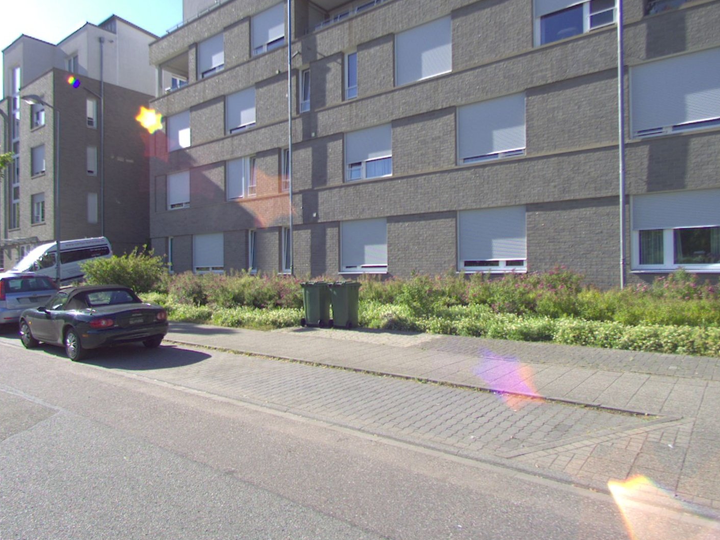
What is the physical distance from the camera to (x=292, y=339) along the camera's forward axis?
33.0 feet

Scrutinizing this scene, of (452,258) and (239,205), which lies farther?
(239,205)

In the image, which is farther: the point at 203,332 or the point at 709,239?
the point at 709,239

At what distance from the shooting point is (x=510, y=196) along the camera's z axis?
14462mm

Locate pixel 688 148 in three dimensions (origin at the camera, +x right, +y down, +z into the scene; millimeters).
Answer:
(7415, -2698, 12113)

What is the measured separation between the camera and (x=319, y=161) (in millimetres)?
18593

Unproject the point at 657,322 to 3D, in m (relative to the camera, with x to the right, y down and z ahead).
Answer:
(5.33, 0.92, 9.62)

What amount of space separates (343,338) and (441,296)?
2.75m

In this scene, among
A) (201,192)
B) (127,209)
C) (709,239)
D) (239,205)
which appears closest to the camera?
(709,239)

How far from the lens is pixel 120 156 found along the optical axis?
31212mm

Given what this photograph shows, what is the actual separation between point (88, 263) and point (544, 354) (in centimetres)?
1890

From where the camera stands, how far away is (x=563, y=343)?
365 inches

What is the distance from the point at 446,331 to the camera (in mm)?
10645

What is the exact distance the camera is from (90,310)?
859 centimetres

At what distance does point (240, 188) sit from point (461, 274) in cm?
1079

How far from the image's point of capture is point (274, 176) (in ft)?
65.5

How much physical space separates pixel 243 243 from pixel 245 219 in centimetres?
102

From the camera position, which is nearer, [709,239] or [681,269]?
[681,269]

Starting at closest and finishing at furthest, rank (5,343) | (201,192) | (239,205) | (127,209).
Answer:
1. (5,343)
2. (239,205)
3. (201,192)
4. (127,209)

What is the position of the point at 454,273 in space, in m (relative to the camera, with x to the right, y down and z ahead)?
(2.60, 0.10, 14.36)

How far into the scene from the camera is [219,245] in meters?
22.3

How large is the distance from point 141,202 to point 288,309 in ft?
74.6

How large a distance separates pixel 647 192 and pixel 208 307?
11592 mm
